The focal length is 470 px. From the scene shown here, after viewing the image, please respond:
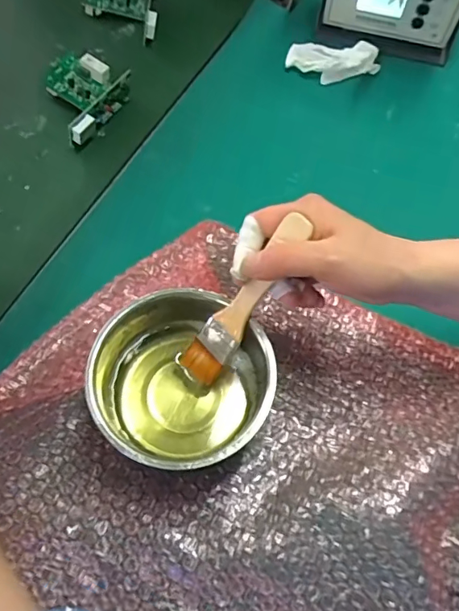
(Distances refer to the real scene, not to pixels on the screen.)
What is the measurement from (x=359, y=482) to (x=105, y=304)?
23.7 cm

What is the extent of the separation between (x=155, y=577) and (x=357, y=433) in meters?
0.178

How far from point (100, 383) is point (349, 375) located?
202 mm

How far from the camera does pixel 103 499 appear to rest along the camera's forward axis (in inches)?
13.30

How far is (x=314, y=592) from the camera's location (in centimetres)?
31.0

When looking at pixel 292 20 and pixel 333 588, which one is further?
pixel 292 20

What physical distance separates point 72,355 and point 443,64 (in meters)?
0.539

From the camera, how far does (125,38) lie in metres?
0.572

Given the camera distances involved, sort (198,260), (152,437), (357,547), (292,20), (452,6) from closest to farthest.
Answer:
(357,547), (152,437), (198,260), (452,6), (292,20)

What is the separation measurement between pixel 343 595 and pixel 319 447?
0.319 feet

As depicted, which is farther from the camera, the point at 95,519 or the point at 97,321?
the point at 97,321

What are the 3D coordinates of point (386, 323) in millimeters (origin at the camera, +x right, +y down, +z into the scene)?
(138, 16, 412)

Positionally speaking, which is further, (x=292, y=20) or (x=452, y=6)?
(x=292, y=20)

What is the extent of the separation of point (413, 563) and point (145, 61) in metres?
0.565

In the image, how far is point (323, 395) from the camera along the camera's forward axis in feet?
1.261

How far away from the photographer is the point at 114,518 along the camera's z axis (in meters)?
0.330

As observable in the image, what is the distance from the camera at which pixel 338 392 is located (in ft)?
1.263

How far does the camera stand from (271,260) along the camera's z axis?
0.297 m

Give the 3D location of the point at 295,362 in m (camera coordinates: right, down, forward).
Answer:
(0.055, 0.047, 0.393)

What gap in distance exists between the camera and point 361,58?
53.6cm

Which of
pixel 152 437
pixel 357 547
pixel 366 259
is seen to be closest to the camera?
pixel 366 259

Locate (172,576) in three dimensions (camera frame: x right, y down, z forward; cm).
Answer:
(-3.8, 18.2, 31.6)

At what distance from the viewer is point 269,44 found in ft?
1.867
